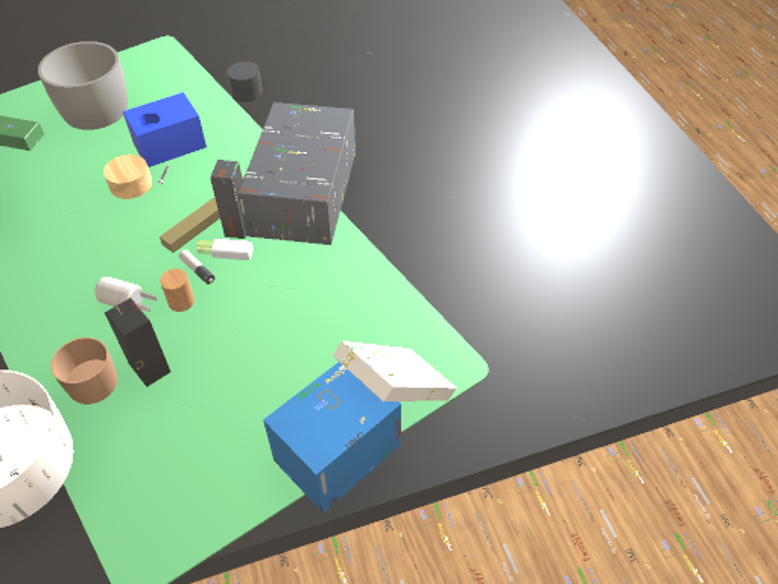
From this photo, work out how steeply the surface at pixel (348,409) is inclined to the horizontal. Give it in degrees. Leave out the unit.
0
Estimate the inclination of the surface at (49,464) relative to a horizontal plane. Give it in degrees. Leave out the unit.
88
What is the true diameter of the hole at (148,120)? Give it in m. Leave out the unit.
0.02
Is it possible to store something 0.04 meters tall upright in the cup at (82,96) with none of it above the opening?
yes
